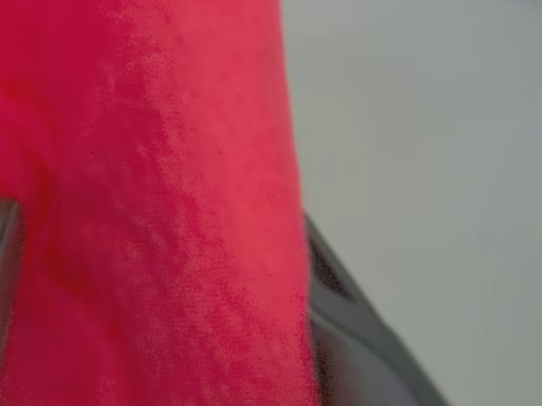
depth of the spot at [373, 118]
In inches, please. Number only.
23.6
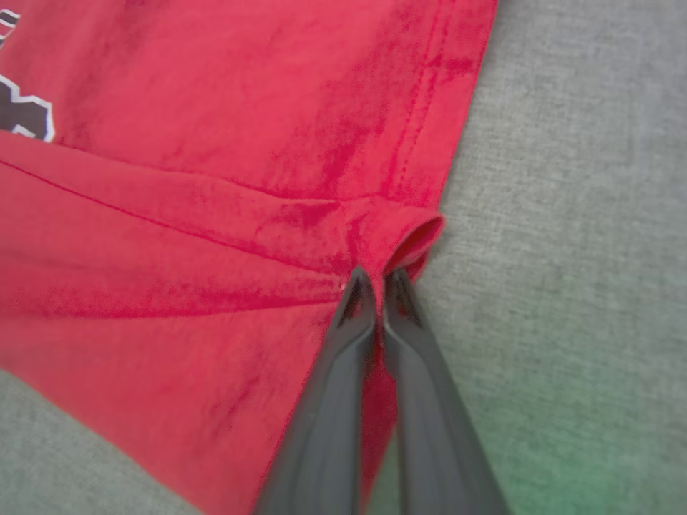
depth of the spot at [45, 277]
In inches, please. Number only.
4.9
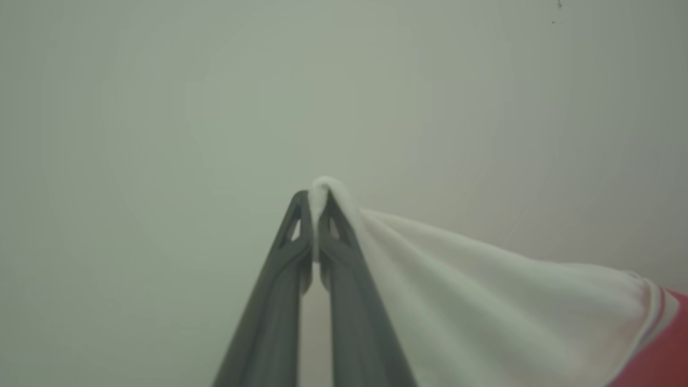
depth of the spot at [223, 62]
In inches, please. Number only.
9.7
